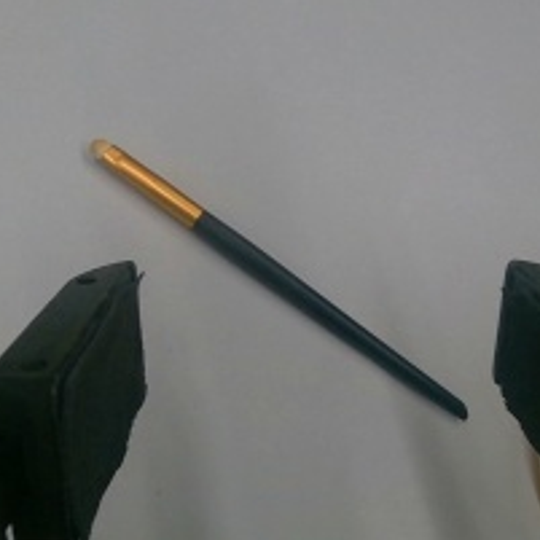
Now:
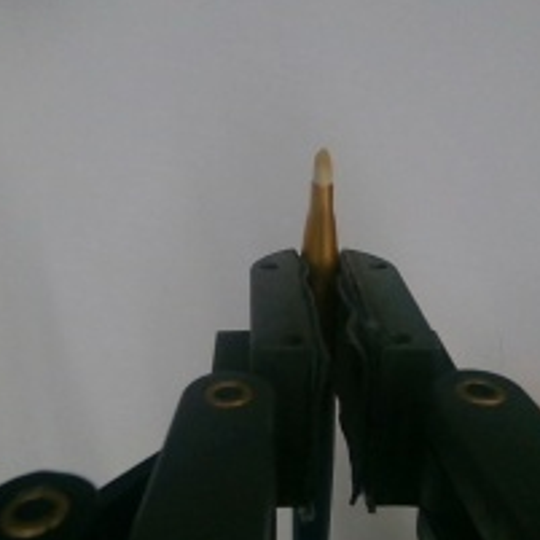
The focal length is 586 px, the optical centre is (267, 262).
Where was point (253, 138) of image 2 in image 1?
[305, 34]
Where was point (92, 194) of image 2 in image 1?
[135, 76]
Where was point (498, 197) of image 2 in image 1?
out of view
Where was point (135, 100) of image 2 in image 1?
out of view
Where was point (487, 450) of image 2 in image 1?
on the gripper
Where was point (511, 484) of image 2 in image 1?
on the gripper
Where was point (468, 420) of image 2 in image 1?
on the gripper
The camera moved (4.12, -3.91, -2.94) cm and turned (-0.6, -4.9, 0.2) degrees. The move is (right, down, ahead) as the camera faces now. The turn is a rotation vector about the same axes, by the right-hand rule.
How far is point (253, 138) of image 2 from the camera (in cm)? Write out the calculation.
Same point in image 1: (305, 34)
Lens distortion: small
Without the rotation = (305, 34) rotated by (0.6, 4.9, -0.2) degrees = (355, 25)
Disparity in y = 25 - 138 = -113 px
Pixels from centre = 25 - 262 = -237 px
Depth = (focal length × move down - pixels from centre × move ahead) / disparity = (586 × (-3.91) - (-237) × (-2.94)) / (-113) = (-2291.26 - 696.78) / (-113) = -2988.04 / (-113) = 26.4 cm
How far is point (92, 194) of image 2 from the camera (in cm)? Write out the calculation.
Same point in image 1: (135, 76)
Lens distortion: small
Without the rotation = (135, 76) rotated by (0.6, 4.9, -0.2) degrees = (186, 73)
Disparity in y = 73 - 194 = -121 px
Pixels from centre = 73 - 262 = -189 px
Depth = (focal length × move down - pixels from centre × move ahead) / disparity = (586 × (-3.91) - (-189) × (-2.94)) / (-121) = (-2291.26 - 555.66) / (-121) = -2846.92 / (-121) = 23.5 cm
